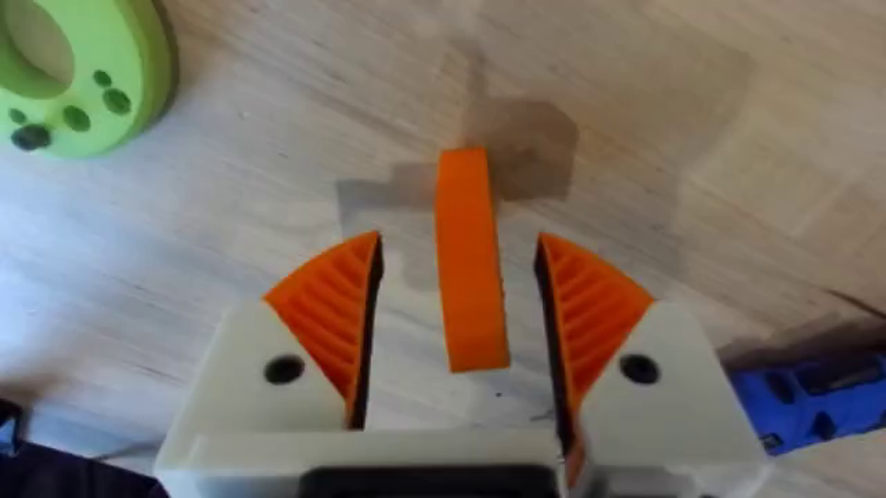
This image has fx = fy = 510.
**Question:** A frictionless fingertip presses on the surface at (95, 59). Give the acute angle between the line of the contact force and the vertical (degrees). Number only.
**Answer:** 1

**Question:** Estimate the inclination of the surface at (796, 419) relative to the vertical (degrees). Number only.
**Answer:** 65

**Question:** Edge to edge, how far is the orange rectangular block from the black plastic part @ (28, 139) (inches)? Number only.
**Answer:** 5.8

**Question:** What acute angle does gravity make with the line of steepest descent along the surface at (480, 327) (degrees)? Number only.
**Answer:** 45

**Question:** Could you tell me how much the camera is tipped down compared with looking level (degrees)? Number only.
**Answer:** 56

